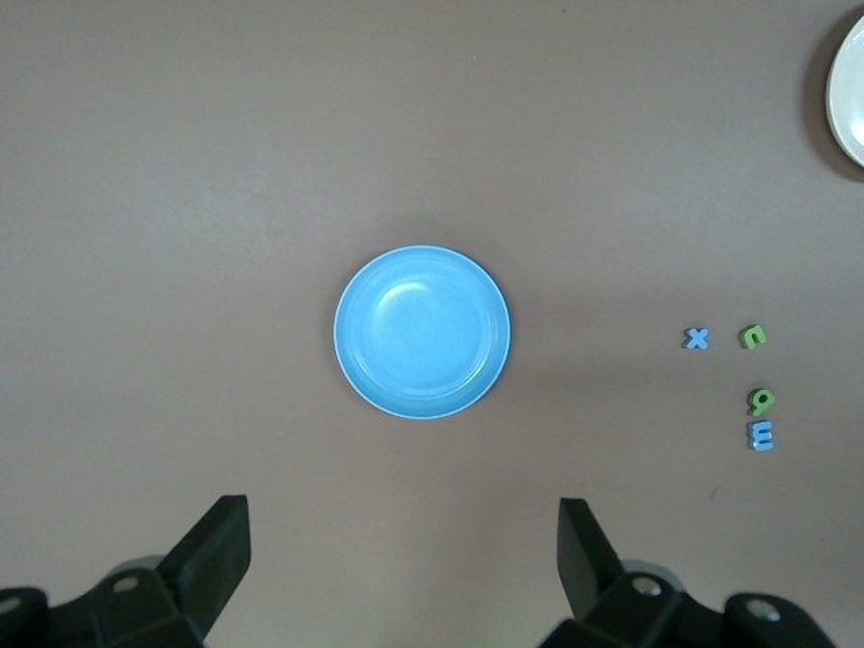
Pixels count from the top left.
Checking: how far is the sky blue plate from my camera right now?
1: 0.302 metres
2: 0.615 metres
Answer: 2: 0.615 metres
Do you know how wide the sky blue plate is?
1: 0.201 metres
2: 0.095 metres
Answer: 1: 0.201 metres
